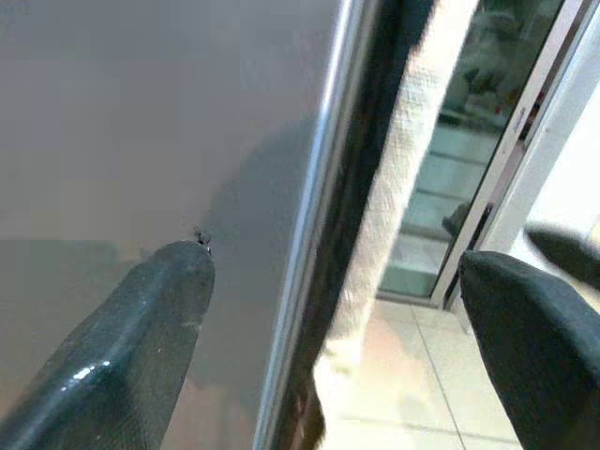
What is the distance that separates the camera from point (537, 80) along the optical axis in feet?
3.759

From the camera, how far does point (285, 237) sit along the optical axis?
15.6 centimetres

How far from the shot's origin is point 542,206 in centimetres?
119.6

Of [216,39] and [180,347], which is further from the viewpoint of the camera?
[216,39]

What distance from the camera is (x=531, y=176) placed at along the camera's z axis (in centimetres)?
121.6

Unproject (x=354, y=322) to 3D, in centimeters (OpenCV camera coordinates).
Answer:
(2.4, 4.3, 16.7)

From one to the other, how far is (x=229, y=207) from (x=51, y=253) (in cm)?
7.8

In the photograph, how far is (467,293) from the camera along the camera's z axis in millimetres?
95

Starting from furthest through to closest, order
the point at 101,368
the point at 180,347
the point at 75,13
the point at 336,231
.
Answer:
1. the point at 336,231
2. the point at 75,13
3. the point at 180,347
4. the point at 101,368

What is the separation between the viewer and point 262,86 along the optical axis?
12.7 centimetres

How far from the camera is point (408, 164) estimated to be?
0.137m

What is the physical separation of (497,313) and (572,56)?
137.4 cm

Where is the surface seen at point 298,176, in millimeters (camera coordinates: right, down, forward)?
(0, -18, 144)

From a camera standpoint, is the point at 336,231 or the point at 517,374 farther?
the point at 336,231

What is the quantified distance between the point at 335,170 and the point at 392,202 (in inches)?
0.98

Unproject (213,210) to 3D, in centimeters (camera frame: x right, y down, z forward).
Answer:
(-3.4, -0.6, 14.8)

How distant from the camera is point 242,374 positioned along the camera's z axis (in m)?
0.197

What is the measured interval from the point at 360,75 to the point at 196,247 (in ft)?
0.262

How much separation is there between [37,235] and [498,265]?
16.6cm

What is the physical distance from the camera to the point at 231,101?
0.129 m

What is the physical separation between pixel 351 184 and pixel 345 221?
1.5 cm

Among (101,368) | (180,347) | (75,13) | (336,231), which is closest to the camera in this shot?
(101,368)

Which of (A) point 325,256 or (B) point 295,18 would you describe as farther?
(A) point 325,256
